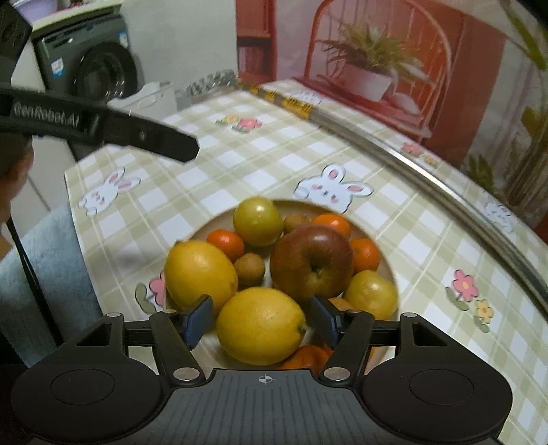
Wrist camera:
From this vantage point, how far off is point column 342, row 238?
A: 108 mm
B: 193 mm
B

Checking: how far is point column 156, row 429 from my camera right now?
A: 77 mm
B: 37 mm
B

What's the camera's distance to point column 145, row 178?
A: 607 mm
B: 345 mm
B

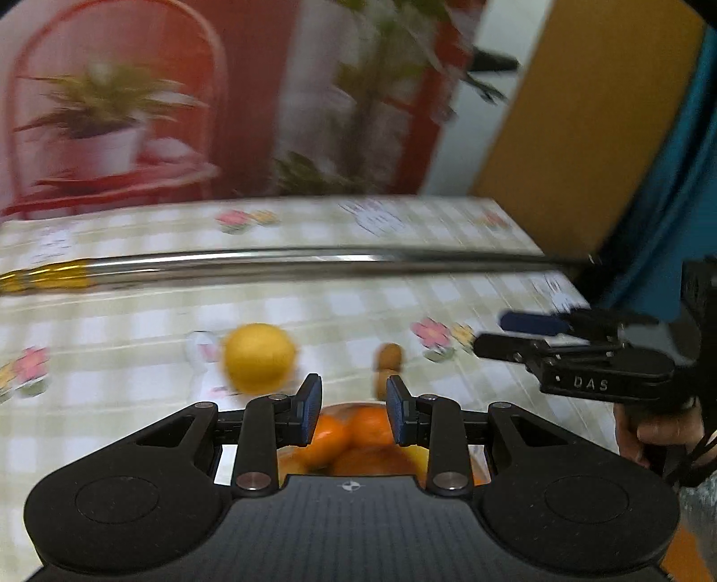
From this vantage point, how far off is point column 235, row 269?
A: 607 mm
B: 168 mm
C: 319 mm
C

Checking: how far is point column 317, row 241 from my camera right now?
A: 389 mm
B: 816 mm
A

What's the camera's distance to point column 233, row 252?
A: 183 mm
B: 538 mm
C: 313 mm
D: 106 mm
C

